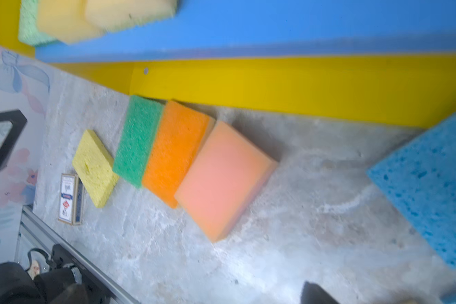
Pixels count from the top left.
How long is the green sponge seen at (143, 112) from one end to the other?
11.4 cm
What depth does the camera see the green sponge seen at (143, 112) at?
33.0 cm
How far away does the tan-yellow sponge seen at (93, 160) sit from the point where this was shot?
40.5 cm
